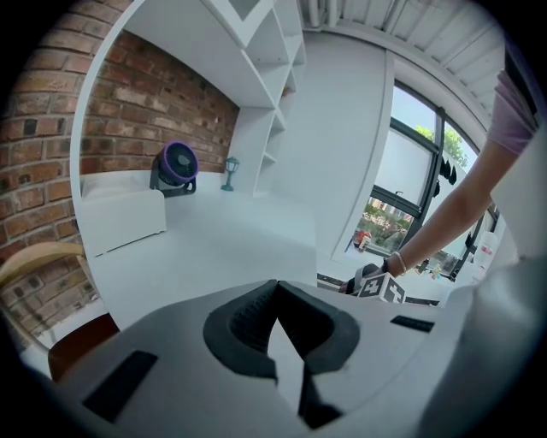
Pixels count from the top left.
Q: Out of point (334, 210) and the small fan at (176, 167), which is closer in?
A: the small fan at (176, 167)
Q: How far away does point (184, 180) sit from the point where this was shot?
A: 372 millimeters
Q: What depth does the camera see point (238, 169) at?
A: 703 millimeters
